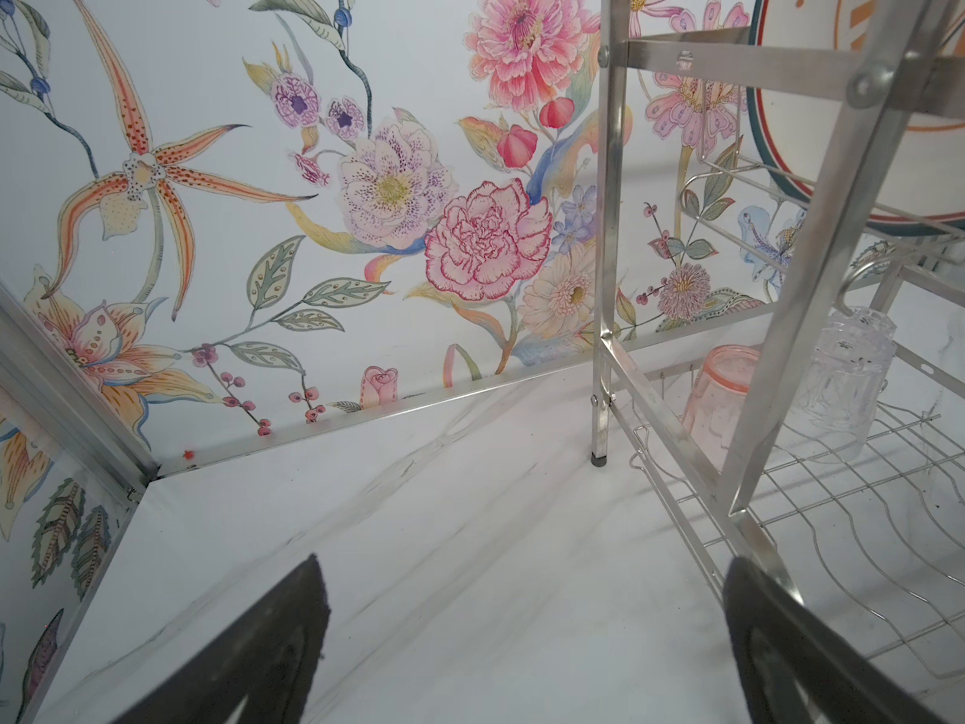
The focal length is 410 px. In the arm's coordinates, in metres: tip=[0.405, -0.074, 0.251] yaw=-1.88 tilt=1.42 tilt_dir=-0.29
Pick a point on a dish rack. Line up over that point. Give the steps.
Dish rack: at (891, 76)
Going straight down, the gripper lands: below the image
Offset right in the image ≈ 0.095 m
Offset up in the image ≈ 0.069 m
Image right, in the arm's axes = (cos(yaw), sin(yaw)) = (cos(-1.88), sin(-1.88)) = (-0.304, -0.953)
Image up, in the arm's axes = (-sin(yaw), cos(yaw)) = (0.953, -0.304)
Move = offset right · image right + offset up · image up = 0.095 · (-0.304, -0.953) + 0.069 · (0.953, -0.304) = (0.037, -0.112) m
Goal = tip + move = (0.405, -0.074) + (0.037, -0.112) = (0.442, -0.186) m
Length of the move = √(0.037² + (-0.112)²) = 0.118 m
Lined up before the move (within 0.02 m)? 0.118 ≥ 0.02, so no
